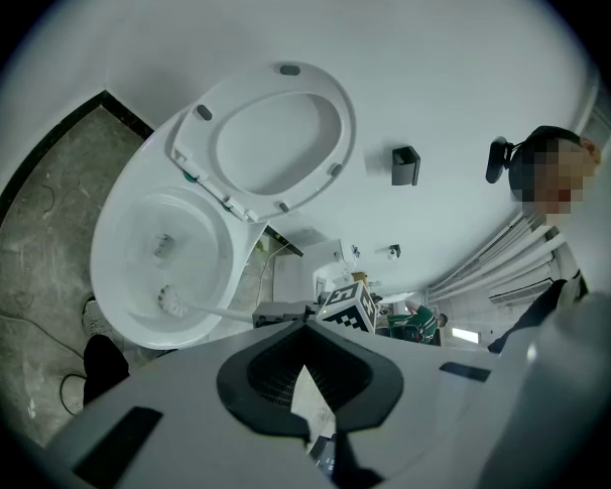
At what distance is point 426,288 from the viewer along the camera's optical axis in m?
3.666

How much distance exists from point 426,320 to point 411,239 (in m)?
1.013

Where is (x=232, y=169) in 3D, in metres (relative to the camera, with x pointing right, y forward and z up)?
(-0.191, 0.356, 0.198)

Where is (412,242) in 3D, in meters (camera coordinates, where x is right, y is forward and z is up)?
(1.126, 1.421, 0.023)

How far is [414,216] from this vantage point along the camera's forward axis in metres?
1.058

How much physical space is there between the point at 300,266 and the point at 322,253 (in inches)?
9.81

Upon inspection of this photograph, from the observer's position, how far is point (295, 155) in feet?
1.246

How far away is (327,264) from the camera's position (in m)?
1.059

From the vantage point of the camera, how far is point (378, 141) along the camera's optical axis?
0.588 meters

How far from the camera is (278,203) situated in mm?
452

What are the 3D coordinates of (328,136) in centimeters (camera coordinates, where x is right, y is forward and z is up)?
(5.8, 33.7, 27.2)

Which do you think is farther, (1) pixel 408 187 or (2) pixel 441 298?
(2) pixel 441 298

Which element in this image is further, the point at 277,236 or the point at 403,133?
the point at 277,236

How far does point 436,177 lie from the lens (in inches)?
28.48

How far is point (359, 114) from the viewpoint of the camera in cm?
48.8

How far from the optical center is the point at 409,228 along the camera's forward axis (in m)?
1.204

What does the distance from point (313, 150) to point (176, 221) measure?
466 mm

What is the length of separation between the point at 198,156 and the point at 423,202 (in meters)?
1.265

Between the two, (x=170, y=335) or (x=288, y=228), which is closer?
(x=170, y=335)

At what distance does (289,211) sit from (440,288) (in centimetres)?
454.3

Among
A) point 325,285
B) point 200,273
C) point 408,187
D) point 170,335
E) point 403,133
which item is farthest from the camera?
point 325,285

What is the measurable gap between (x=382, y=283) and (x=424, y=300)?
2198 millimetres

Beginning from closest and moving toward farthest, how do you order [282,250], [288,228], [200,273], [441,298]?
[200,273] → [288,228] → [282,250] → [441,298]
